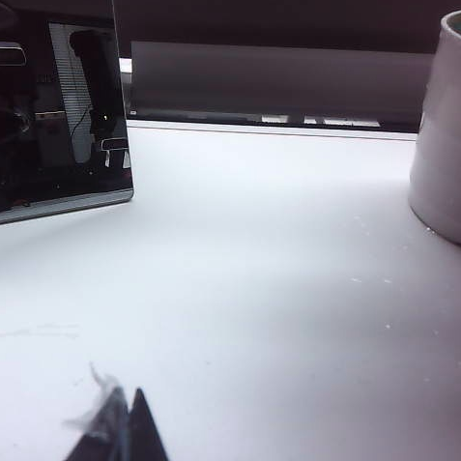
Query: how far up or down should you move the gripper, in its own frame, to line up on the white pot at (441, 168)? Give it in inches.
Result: 1.2 down
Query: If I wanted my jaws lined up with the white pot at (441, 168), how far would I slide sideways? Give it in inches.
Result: 7.7 right
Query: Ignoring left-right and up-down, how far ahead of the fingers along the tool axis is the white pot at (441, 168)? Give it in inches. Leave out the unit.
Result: 8.9
